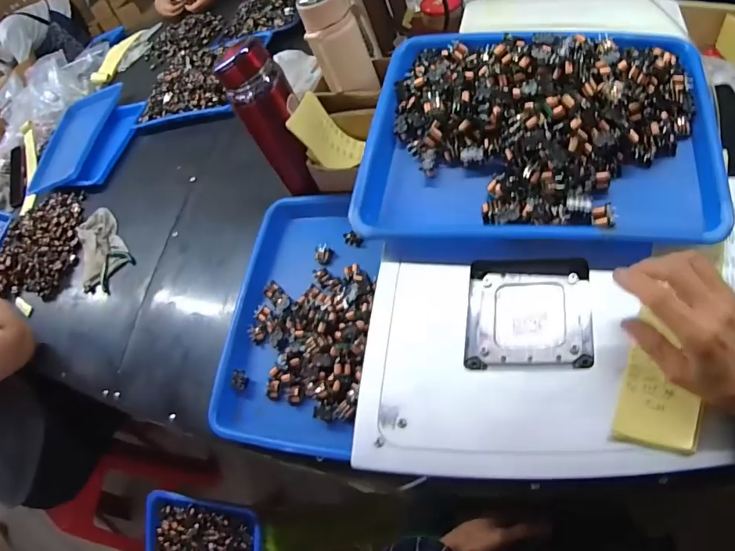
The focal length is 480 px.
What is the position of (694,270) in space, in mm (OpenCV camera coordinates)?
(199, 1, 245)

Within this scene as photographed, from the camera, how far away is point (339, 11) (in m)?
0.555

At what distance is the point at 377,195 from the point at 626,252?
0.761 ft

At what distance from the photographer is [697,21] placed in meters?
0.520

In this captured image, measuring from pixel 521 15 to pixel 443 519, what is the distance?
629 mm

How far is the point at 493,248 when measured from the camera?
1.263 feet

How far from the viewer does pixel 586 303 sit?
0.345 m

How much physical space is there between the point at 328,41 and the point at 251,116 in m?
0.138

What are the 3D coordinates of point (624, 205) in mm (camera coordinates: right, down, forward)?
(214, -57, 357)

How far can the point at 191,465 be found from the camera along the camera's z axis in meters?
1.265

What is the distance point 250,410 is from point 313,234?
0.247 meters

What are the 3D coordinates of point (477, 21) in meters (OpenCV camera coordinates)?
(0.125, -0.319, 0.529)

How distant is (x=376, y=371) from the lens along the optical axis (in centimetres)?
37.2

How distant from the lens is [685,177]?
0.346 meters

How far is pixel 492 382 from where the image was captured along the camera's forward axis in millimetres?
340

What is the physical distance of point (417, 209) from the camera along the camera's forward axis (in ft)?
1.420

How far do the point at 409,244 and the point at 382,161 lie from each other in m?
0.099
